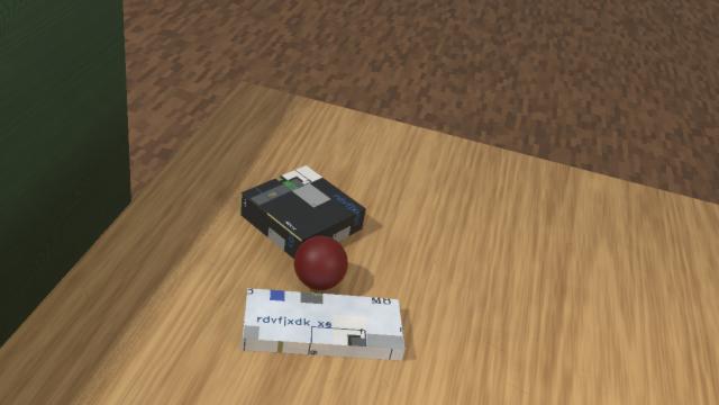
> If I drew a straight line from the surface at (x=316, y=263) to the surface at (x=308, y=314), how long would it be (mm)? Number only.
61
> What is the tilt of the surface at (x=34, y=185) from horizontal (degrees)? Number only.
90
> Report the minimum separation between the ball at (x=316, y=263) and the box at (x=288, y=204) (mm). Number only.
9
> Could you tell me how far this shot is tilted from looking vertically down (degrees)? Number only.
54
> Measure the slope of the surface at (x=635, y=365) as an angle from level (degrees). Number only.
0
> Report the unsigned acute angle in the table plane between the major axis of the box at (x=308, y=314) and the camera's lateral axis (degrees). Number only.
3
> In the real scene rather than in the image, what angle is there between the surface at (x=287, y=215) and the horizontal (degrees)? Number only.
0
